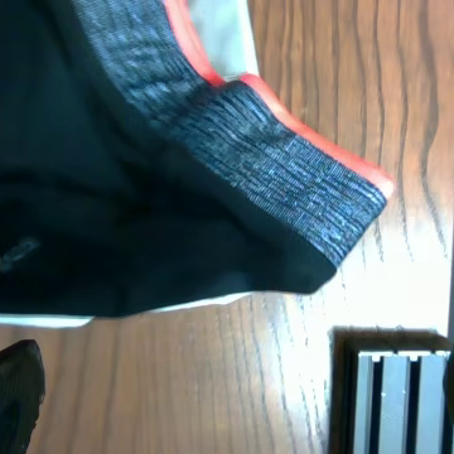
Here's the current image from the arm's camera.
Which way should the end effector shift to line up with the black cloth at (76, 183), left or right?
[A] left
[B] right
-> A
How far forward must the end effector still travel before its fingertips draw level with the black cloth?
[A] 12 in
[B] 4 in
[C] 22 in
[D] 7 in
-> B
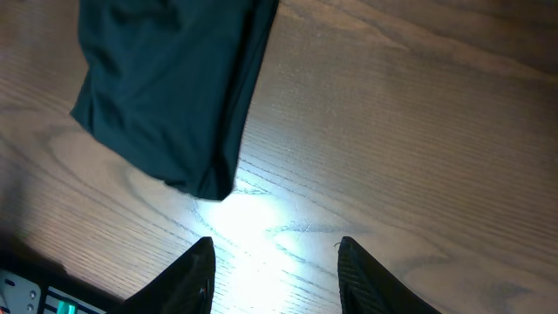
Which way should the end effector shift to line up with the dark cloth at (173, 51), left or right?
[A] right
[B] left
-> B
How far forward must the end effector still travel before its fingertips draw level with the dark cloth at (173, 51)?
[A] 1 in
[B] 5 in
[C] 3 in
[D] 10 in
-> D
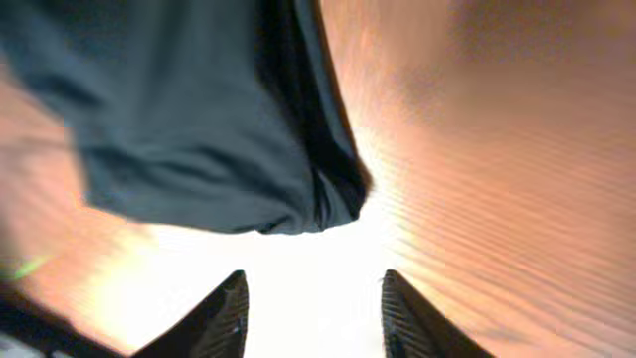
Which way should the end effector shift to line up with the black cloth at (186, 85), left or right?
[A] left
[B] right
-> A
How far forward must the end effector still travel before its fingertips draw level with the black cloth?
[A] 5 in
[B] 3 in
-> A
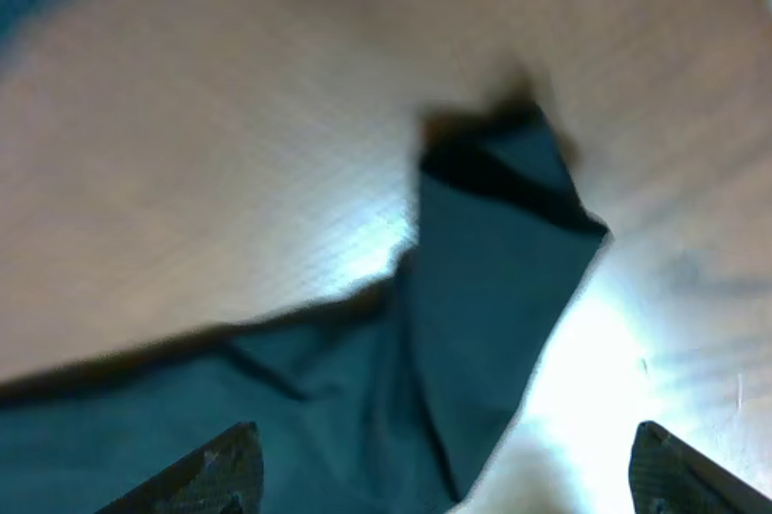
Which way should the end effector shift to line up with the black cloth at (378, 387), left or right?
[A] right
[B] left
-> B
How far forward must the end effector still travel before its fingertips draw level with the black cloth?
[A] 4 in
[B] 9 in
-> A
